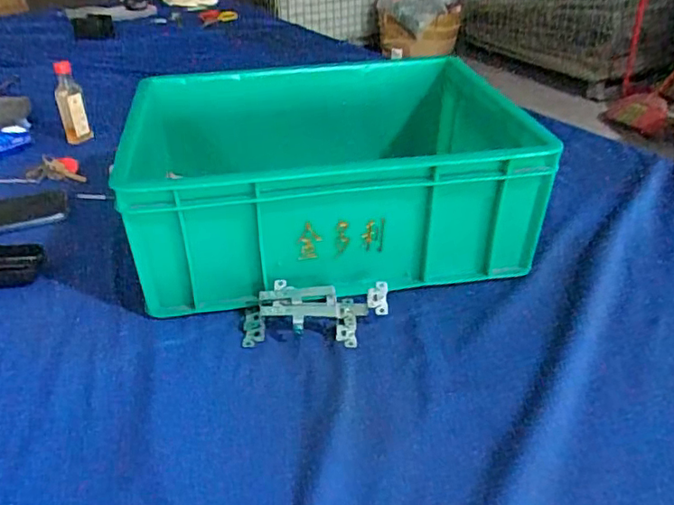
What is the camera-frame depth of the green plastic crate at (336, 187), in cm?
64.8
